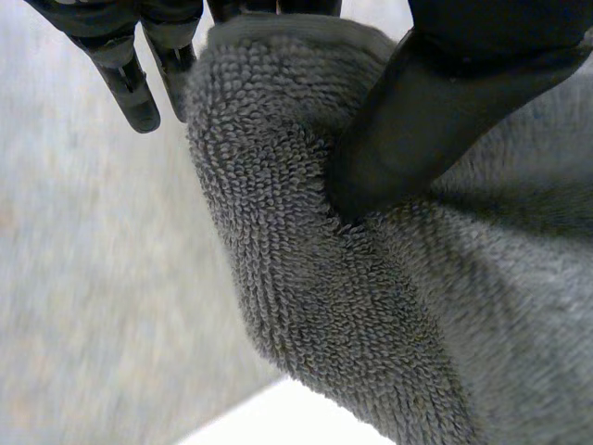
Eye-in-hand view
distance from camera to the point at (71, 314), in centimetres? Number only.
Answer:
51
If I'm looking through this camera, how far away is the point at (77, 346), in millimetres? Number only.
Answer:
511
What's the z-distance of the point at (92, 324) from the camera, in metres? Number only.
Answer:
0.52
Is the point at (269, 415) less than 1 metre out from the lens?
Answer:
Yes.
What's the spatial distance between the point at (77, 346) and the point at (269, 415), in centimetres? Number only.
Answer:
29
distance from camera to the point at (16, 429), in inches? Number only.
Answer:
19
